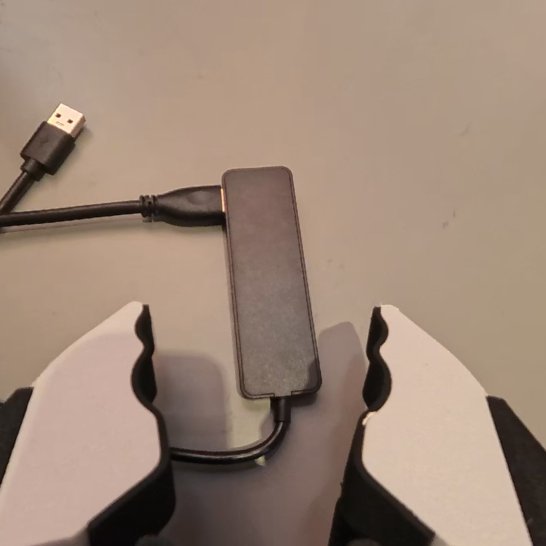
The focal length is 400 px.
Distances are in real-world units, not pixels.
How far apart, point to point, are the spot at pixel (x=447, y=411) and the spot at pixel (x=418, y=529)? about 3.0cm
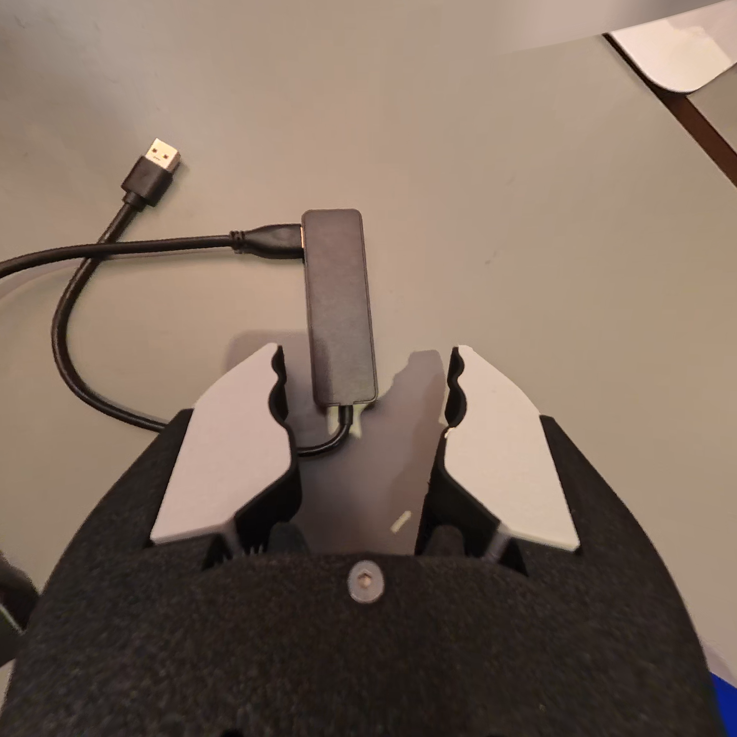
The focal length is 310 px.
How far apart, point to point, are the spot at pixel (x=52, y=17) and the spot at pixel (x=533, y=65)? about 28.2cm
